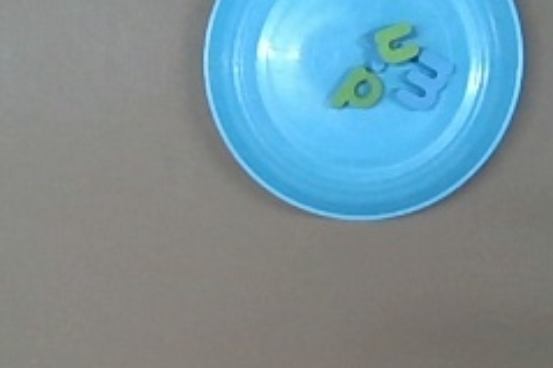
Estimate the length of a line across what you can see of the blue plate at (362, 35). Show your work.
Real size ≈ 19.9 cm
Edge pixels: (204, 60), (521, 60)
Size in pixels = 521 - 204 = 317 px
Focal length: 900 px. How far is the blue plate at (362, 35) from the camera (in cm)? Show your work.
Depth = focal length · real size / size in pixels = 900 · 19.9 / 317 = 56.5 cm
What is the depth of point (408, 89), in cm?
58.0
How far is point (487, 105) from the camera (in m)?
0.57
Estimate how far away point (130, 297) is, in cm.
62.2
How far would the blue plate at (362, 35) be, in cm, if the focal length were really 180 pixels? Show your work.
Depth = focal length · real size / size in pixels = 180 · 19.9 / 317 = 11.3 cm
